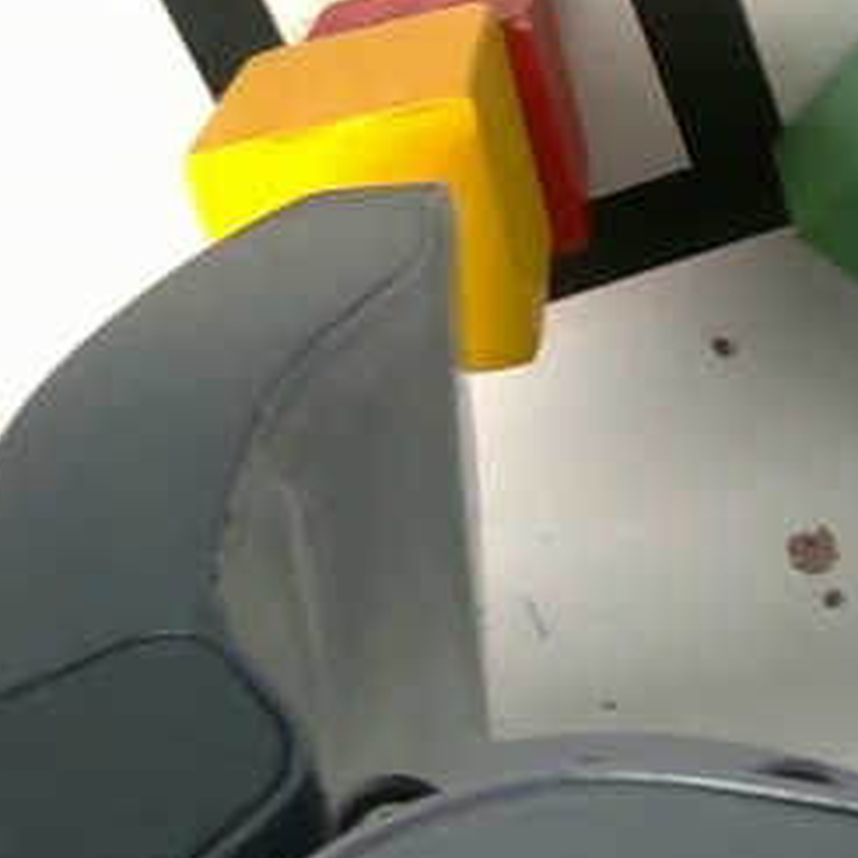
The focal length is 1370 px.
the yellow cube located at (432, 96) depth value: 6.8 inches
